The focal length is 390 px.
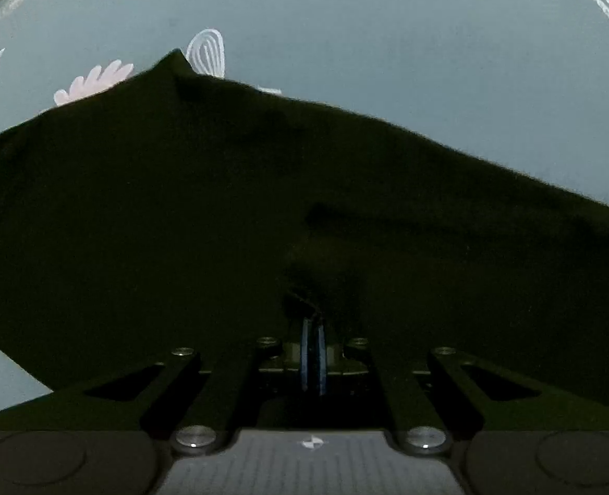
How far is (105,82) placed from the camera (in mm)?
295

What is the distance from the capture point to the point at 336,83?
0.23 meters

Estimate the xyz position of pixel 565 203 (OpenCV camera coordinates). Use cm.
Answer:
(13.1, -2.1, 16.3)

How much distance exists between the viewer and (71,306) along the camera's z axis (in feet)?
0.68

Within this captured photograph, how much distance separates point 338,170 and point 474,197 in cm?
7.1

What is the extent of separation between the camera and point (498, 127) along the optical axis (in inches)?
7.59

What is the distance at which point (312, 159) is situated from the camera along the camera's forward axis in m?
0.20

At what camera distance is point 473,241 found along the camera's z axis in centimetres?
17.0

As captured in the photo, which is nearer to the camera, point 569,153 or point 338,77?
point 569,153

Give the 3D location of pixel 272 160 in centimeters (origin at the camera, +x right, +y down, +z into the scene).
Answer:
(-1.8, -4.7, 20.9)

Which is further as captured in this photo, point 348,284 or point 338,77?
point 338,77

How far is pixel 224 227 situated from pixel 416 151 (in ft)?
0.35

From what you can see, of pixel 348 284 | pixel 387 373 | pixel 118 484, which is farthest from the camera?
pixel 348 284

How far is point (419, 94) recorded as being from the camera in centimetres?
21.2

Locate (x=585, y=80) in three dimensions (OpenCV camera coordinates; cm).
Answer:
(18.6, -11.0, 19.1)

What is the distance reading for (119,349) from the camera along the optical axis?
0.626 ft

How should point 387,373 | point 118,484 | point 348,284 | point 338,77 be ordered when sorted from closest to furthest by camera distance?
1. point 118,484
2. point 387,373
3. point 348,284
4. point 338,77

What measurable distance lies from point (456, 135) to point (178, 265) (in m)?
0.17

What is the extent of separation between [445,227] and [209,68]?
204mm

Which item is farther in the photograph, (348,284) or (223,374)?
(348,284)

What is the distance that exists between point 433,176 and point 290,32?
163 mm

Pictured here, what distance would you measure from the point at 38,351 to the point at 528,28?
407 millimetres

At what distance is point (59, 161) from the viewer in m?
0.26
